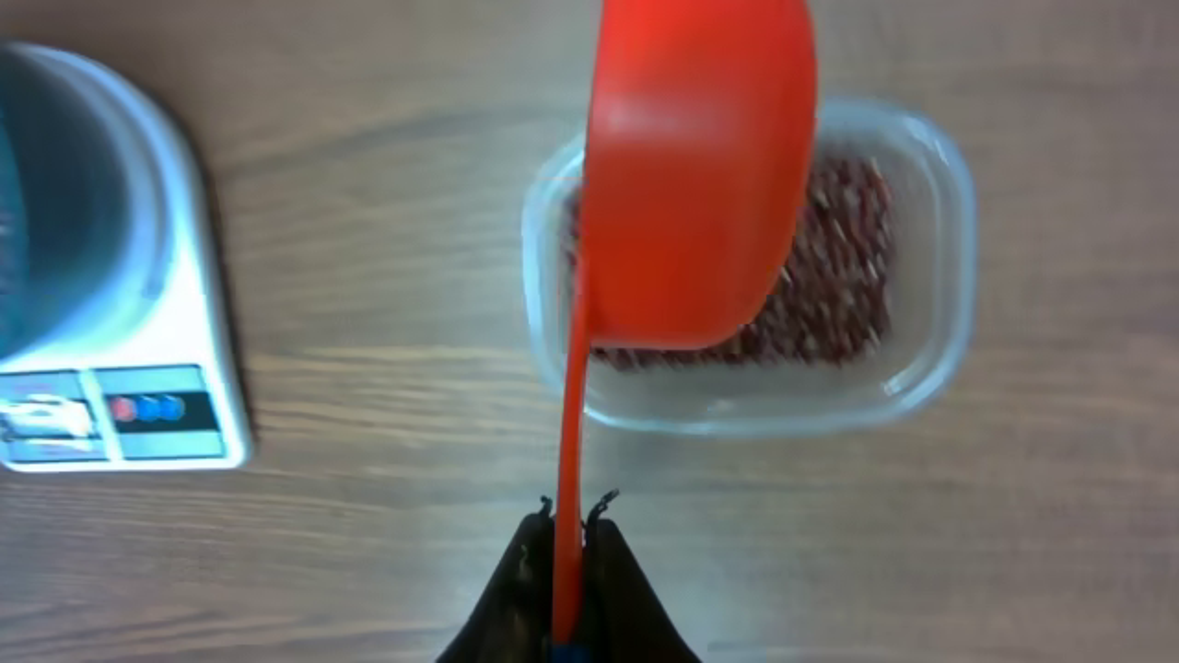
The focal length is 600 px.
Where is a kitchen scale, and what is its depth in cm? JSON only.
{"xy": [120, 393], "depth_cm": 31.8}
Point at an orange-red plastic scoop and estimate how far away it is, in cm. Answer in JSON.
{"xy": [702, 113], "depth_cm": 8.8}
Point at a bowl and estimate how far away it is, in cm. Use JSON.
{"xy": [787, 398], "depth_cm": 29.2}
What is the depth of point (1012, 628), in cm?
29.9
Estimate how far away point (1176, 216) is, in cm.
25.7
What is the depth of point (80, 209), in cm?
24.2
